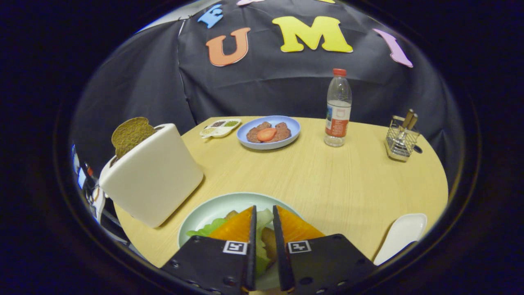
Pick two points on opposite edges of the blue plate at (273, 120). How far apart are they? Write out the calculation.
Actual size ≈ 21.2 cm
Edge pixels: (238, 139), (300, 126)
Size in the image = √((300 - 238)² + (139 - 126)²) = 63 px
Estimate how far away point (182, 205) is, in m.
0.221
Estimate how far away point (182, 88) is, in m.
0.729
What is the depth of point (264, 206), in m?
0.204
